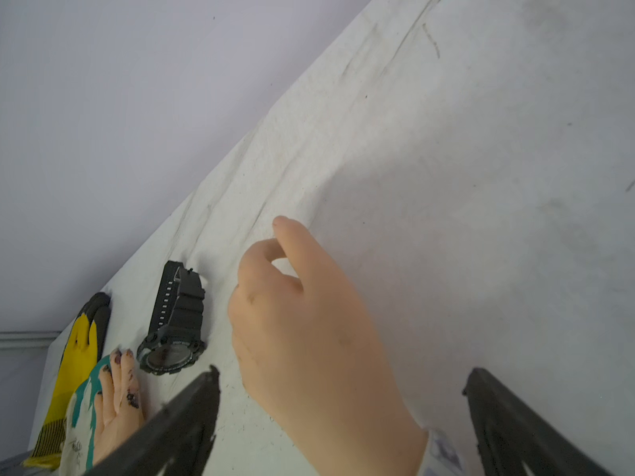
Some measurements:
Input: How far in front of the tool tip does the black watch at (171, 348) sit along the gripper's axis, ignoring sideways offset? Give it in millimeters. Format: JSON
Output: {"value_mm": 114}
Input: what sideways move puts the gripper in line with the black watch? Give it in millimeters. Format: JSON Positive means right.
Output: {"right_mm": -159}
